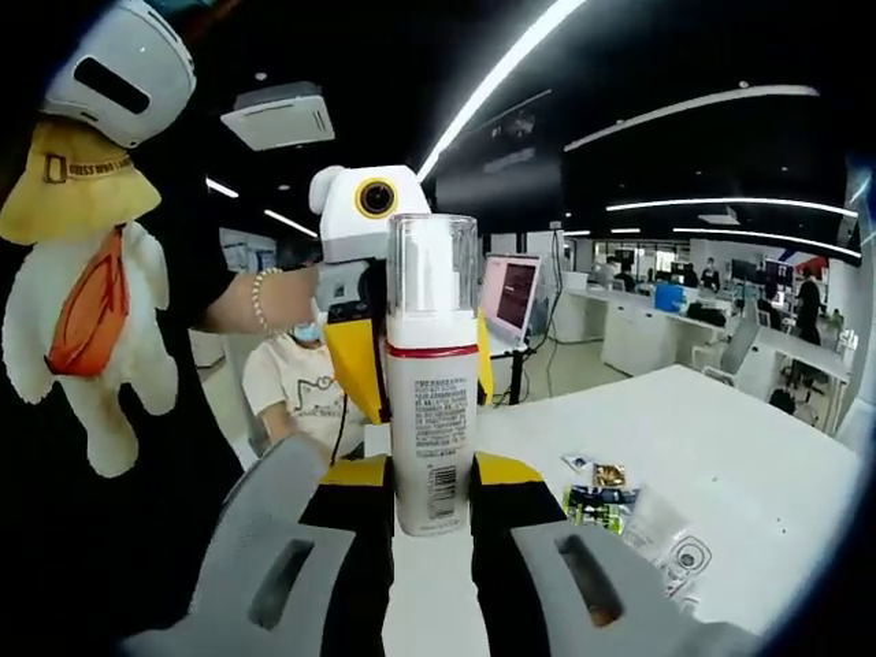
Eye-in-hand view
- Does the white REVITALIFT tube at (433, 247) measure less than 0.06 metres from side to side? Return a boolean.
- True
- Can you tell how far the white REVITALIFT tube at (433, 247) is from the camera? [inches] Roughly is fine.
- Depth: 3 inches.
